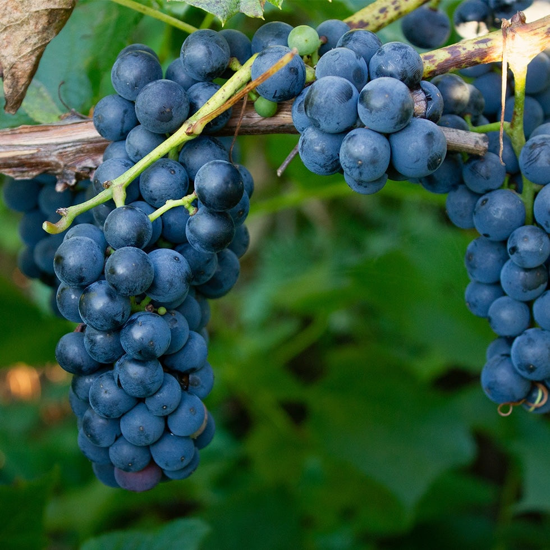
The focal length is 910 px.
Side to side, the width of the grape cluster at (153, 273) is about 5 centimeters.
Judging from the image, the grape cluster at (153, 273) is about 13 centimeters long.
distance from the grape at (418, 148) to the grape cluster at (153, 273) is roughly 8 centimeters
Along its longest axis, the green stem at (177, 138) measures 9 centimeters.
